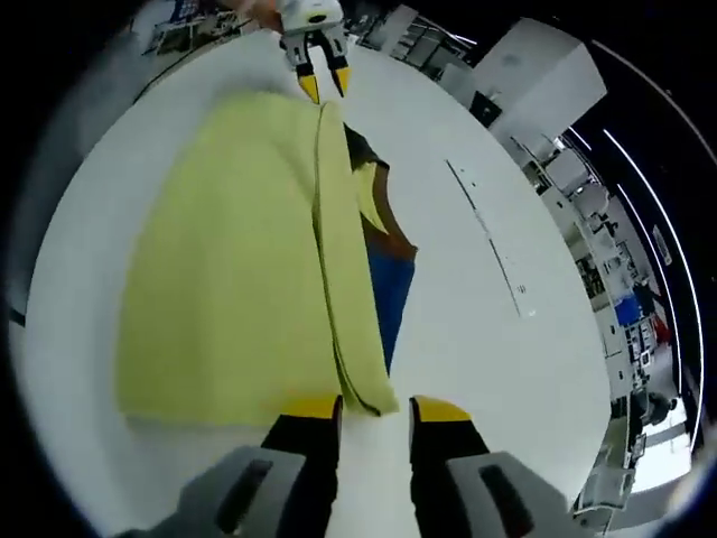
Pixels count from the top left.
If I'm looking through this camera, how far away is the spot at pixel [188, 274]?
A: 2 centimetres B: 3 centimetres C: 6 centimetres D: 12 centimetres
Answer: D: 12 centimetres
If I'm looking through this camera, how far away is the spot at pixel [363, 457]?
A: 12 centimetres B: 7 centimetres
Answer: A: 12 centimetres
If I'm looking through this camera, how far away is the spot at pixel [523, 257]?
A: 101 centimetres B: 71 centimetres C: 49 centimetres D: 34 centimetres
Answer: D: 34 centimetres
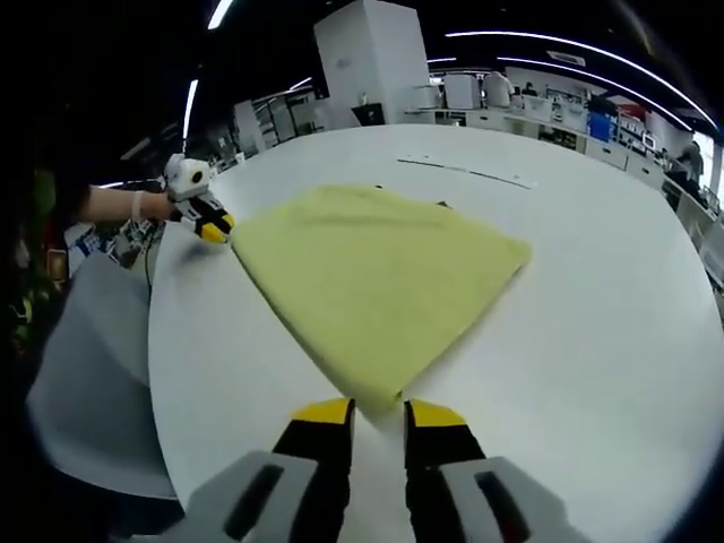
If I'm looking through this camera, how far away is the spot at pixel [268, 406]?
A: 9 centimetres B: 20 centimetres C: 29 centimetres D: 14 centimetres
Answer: D: 14 centimetres
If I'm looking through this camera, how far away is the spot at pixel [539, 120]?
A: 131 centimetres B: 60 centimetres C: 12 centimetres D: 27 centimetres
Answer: A: 131 centimetres
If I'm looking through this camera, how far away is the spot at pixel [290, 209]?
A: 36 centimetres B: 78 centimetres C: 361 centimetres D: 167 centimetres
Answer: A: 36 centimetres
